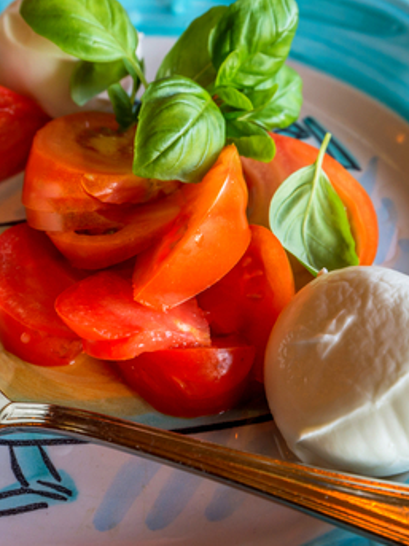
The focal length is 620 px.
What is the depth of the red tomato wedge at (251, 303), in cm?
16.8
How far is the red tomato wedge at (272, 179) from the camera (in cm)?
19.1
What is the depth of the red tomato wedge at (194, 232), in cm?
15.9
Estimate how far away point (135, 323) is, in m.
0.159
